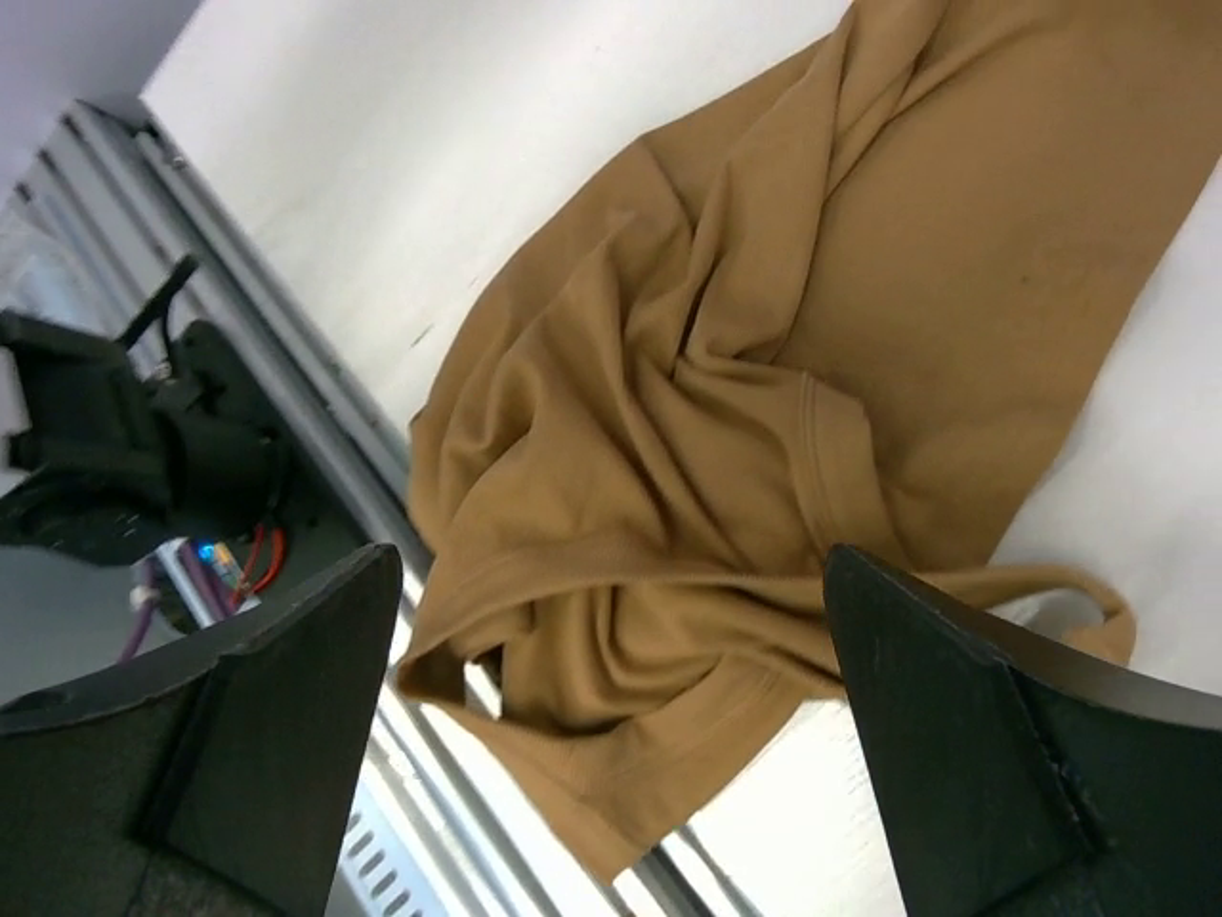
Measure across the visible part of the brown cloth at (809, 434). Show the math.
True span ≈ 25.1 cm
Endpoints: (421, 413), (1058, 448)
Span in pixels = √((1058 - 421)² + (448 - 413)²) = 638 px
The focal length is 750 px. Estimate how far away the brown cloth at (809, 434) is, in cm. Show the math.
Depth = focal length · true span / span in pixels = 750 · 25.1 / 638 = 29.5 cm
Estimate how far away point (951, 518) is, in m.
0.270
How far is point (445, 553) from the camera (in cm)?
31.0
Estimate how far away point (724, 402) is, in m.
0.281
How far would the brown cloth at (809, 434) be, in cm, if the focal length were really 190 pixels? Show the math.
Depth = focal length · true span / span in pixels = 190 · 25.1 / 638 = 7.5 cm
